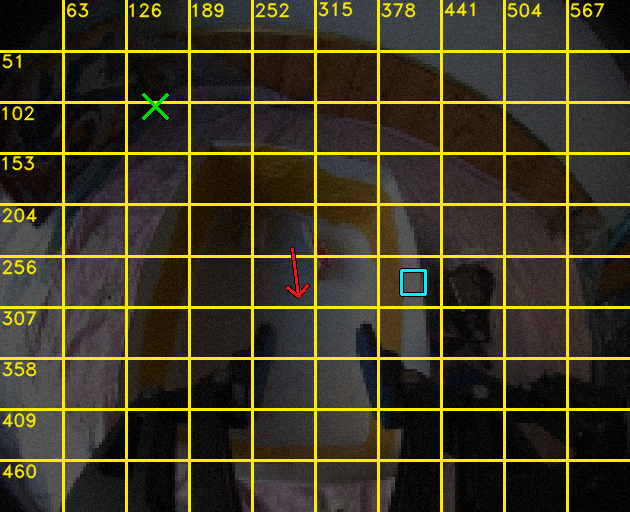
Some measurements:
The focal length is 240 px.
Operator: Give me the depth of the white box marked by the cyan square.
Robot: roughly 200 millimeters
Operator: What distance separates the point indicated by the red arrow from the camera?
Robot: roughly 296 millimeters
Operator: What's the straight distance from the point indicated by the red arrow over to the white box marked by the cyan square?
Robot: roughly 146 millimeters
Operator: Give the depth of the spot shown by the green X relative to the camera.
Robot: roughly 410 millimeters
